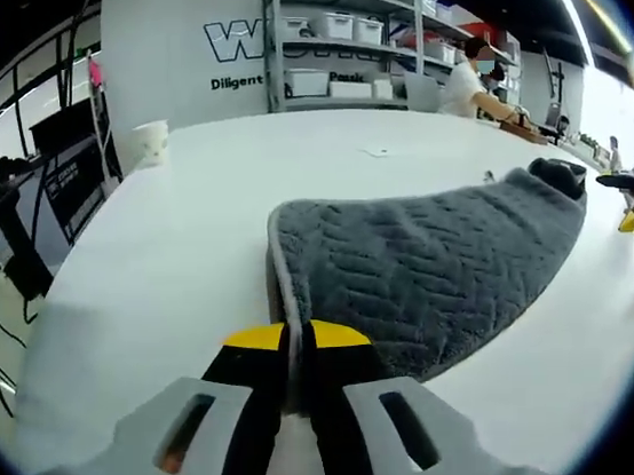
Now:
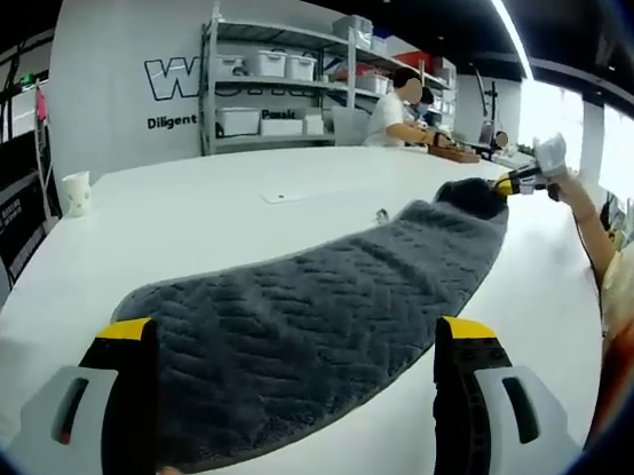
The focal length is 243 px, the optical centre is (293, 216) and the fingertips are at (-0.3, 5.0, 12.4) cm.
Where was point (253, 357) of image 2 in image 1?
[425, 276]
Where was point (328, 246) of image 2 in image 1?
[456, 192]
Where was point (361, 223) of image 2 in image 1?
[471, 181]
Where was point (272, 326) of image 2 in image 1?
[435, 250]
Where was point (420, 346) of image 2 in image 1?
[542, 282]
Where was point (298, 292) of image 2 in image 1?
[446, 224]
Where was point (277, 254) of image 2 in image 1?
[407, 195]
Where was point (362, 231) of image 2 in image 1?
[478, 186]
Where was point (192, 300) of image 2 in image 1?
[352, 223]
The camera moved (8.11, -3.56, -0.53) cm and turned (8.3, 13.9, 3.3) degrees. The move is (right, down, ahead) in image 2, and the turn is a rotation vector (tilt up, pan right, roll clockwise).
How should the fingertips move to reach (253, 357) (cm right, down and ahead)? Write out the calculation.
Match in image 1: (425, 276)
Lens distortion: too large to triangulate
Depth by eye ~ 14.5 cm
Right of the camera ~ -2.7 cm
Down from the camera ~ 9.7 cm
Offset = (right, down, depth) - fingertips = (-2.7, 9.7, 14.5) - (-0.3, 5.0, 12.4) = (-2.4, 4.7, 2.1) cm
Is that point where the fingertips would close? no
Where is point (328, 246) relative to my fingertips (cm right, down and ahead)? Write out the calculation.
Match in image 1: (456, 192)
Lens distortion: too large to triangulate
Depth by eye ~ 28.8 cm
Right of the camera = (x - centre x) * depth / focal length = (328 - 293) * 28.8 / 243 = 4.1 cm
Down from the camera = (y - centre y) * depth / focal length = (246 - 216) * 28.8 / 243 = 3.6 cm
Offset = (right, down, depth) - fingertips = (4.1, 3.6, 28.8) - (-0.3, 5.0, 12.4) = (4.4, -1.4, 16.4) cm
Is that point where the fingertips would close? no
